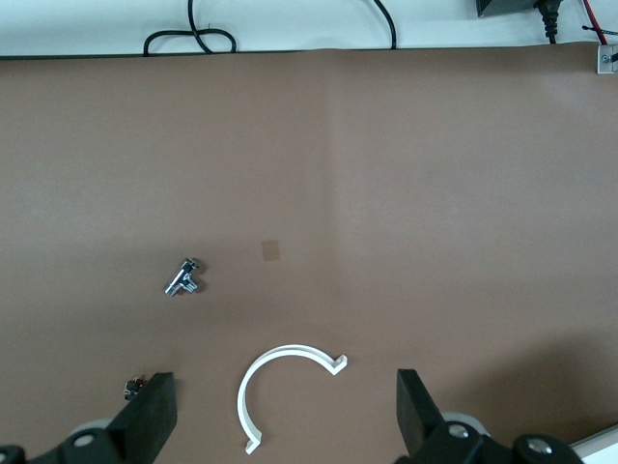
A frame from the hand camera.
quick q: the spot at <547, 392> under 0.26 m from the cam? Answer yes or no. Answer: No
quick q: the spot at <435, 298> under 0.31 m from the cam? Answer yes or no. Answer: No
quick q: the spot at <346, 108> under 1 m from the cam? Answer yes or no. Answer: Yes
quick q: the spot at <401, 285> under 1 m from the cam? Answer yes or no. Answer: Yes
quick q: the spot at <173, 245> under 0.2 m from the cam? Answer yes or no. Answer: No
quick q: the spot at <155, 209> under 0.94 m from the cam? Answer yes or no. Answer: Yes
